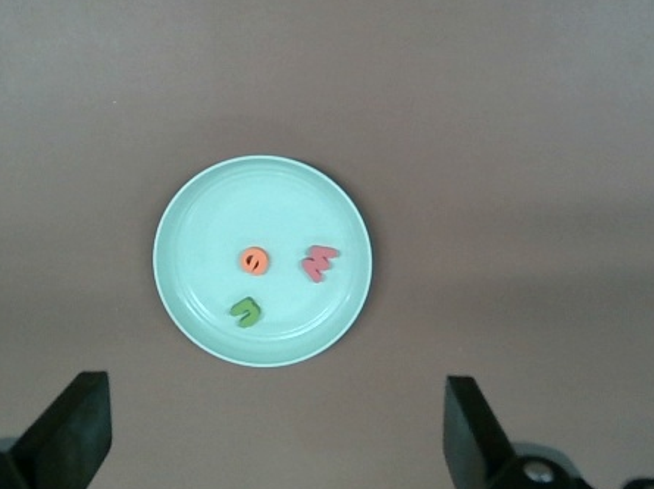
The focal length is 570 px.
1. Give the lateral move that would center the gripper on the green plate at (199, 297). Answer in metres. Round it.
0.10 m left
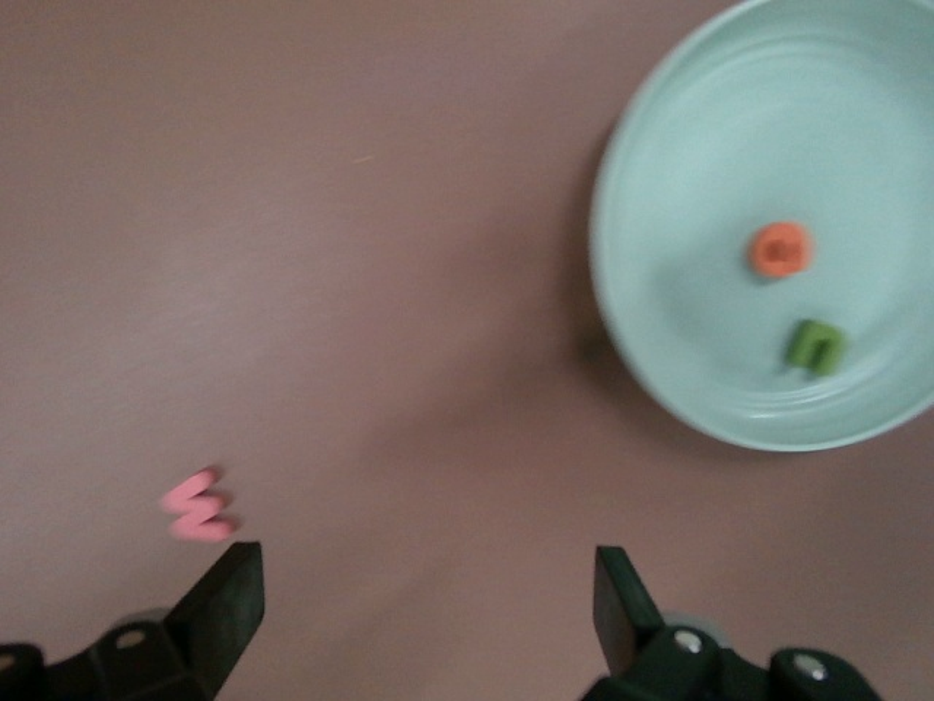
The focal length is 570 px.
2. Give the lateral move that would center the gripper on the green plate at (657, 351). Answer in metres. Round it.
0.10 m right
